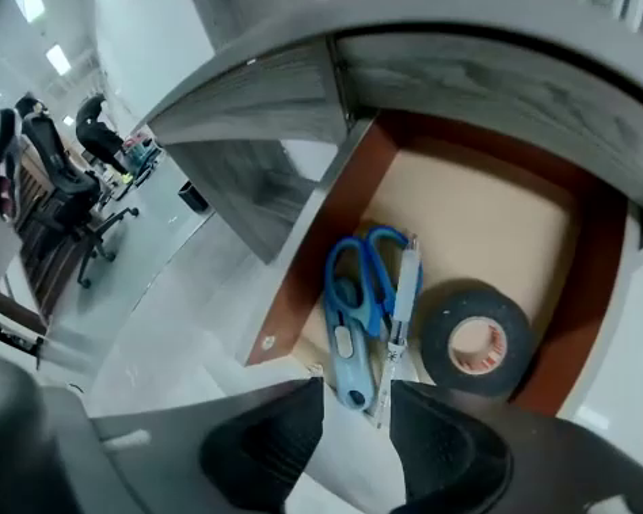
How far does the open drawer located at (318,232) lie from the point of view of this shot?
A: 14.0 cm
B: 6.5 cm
A
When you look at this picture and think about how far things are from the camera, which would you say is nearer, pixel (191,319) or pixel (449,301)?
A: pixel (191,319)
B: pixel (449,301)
B
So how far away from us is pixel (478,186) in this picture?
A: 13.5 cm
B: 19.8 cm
A
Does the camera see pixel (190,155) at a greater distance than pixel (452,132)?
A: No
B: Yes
B
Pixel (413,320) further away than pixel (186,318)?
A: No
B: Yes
A
